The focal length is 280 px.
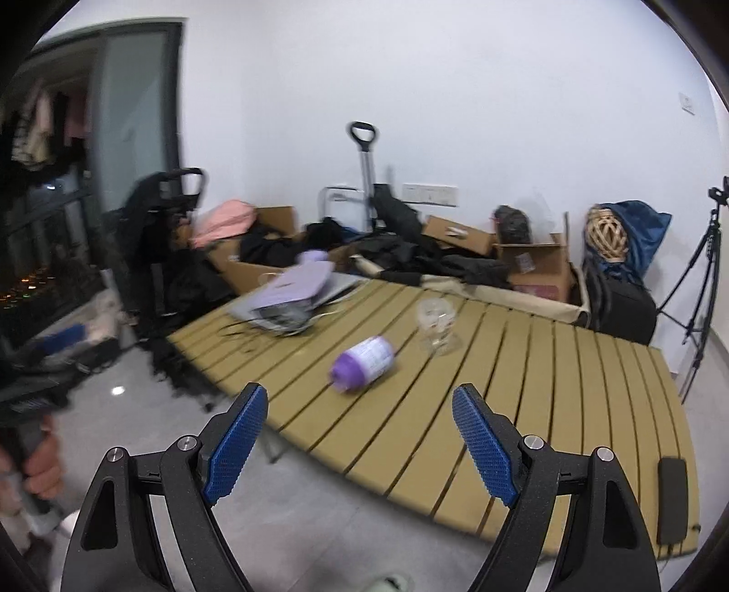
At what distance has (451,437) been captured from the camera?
332 millimetres

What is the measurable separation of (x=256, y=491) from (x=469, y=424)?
0.858 meters

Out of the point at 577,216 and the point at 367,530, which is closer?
the point at 367,530

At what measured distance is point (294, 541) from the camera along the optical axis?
21.37 inches

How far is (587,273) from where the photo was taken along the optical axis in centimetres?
70.3

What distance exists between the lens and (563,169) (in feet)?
2.450

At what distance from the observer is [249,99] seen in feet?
4.335

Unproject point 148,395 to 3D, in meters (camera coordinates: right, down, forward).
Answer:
(-1.025, 0.422, 1.031)

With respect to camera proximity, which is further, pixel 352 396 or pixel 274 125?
pixel 274 125

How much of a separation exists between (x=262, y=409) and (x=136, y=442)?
1.220m

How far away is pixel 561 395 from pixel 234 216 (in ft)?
5.553

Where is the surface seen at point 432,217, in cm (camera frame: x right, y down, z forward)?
(22.7, -28.6, 82.7)

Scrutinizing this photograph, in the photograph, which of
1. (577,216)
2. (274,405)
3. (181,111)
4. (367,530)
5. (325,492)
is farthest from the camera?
(181,111)

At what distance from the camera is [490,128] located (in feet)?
2.766

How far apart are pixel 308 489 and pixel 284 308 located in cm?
55.7

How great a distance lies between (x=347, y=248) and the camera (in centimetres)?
96.1

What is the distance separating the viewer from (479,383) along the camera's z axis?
41.6cm

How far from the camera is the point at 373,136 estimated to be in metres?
0.971

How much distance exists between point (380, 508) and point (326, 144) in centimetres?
155.1

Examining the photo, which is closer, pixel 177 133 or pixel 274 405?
pixel 274 405

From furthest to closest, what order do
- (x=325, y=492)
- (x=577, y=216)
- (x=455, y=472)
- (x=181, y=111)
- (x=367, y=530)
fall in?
(x=181, y=111)
(x=577, y=216)
(x=325, y=492)
(x=367, y=530)
(x=455, y=472)

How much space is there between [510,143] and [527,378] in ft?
2.997

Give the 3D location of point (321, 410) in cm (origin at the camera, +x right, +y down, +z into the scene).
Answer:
(-5.6, 15.1, 39.3)
